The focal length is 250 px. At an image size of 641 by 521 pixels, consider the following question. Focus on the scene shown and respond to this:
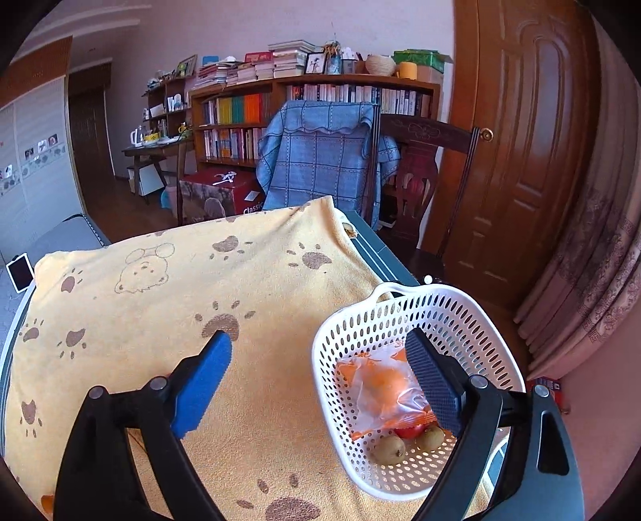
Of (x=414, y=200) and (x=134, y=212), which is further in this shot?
(x=134, y=212)

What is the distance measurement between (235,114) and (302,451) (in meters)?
1.731

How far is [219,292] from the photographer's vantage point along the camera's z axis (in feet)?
0.986

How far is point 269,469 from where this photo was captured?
153mm

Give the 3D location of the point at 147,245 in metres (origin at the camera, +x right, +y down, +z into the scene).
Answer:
(-0.299, -0.033, 0.355)

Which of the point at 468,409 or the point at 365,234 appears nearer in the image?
the point at 468,409

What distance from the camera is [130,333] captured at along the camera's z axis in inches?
9.14

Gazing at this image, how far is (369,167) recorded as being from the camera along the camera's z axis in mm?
907

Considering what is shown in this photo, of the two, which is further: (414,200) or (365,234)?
(414,200)

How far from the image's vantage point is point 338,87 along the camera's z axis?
96.1cm

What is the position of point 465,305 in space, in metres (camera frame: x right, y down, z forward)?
(0.141, 0.040, 0.205)

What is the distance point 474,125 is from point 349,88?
632 millimetres

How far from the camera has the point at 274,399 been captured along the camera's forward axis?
0.679ft

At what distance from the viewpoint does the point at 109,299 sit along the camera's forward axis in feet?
0.871

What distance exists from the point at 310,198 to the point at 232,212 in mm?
429

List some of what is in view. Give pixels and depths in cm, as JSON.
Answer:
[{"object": "bookshelf", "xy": [275, 95], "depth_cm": 106.3}, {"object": "red fruit", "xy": [410, 431], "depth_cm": 16.5}, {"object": "blue cloth", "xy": [321, 160], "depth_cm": 99.3}, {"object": "yellow paw-print towel", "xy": [160, 305], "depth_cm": 27.3}, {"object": "white perforated basket", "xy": [473, 305], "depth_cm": 19.7}]

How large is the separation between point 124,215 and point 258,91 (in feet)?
7.014

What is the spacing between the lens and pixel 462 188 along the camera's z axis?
0.773 metres
